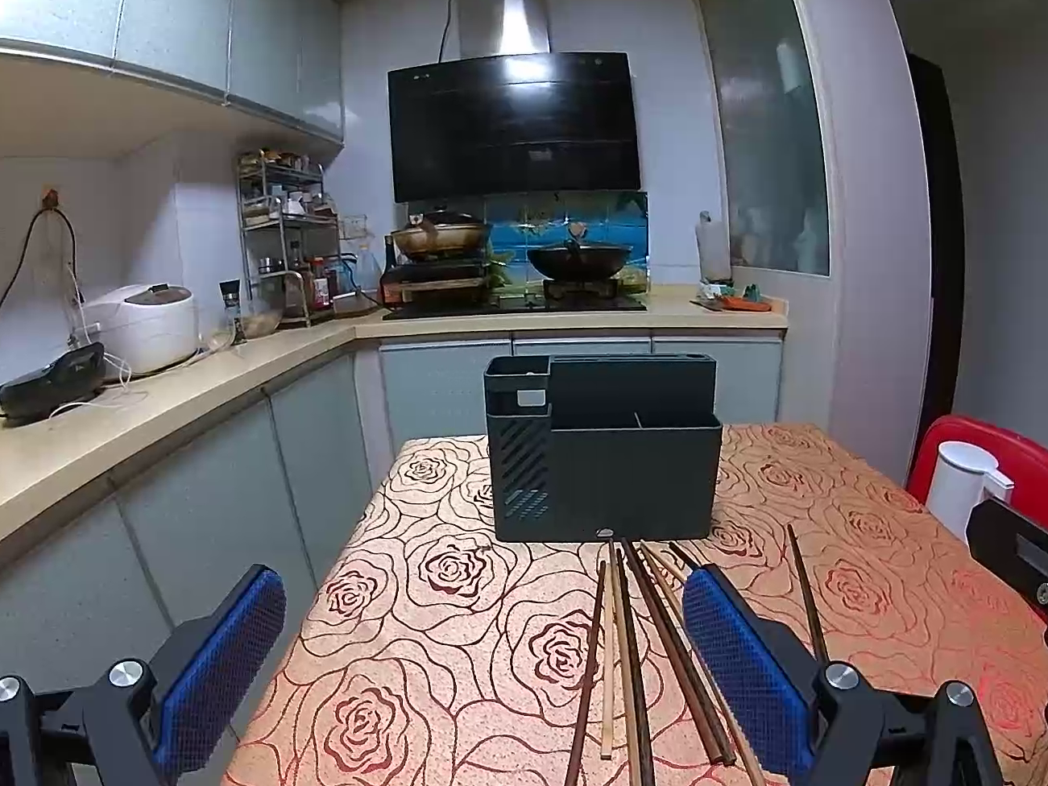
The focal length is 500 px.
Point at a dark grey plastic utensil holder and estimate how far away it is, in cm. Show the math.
Position in the image: (599, 446)
Edge pixels: (489, 449), (719, 447)
Size in pixels = sqrt((719 - 489)**2 + (449 - 447)**2) = 230 px
True size ~ 20.4 cm
Depth = focal length * true size / size in pixels = 500 * 20.4 / 230 = 44.3 cm
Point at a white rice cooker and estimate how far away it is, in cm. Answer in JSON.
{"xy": [147, 326], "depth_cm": 90.6}
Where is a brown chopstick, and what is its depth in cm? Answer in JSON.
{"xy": [702, 711], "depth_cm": 24.7}
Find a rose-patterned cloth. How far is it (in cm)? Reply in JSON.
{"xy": [398, 770], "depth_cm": 23.6}
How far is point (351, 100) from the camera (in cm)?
156.1
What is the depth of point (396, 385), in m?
1.357
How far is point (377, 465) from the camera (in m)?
1.456
